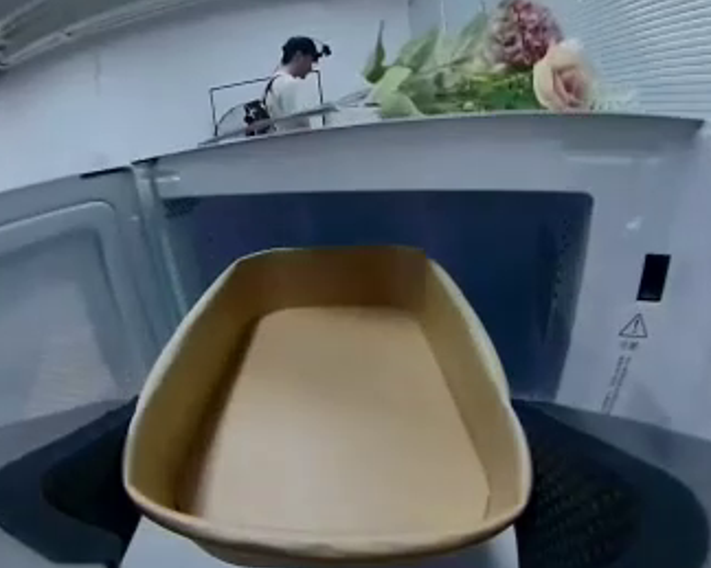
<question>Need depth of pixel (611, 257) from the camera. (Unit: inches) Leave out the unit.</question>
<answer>5.6</answer>
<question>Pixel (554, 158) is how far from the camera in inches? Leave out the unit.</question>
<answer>5.2</answer>
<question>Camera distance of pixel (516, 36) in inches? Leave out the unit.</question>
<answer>8.1</answer>
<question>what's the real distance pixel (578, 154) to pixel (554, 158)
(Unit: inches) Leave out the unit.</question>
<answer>0.4</answer>
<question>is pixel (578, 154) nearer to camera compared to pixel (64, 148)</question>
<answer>Yes</answer>
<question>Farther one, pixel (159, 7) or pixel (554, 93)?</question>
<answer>pixel (159, 7)</answer>
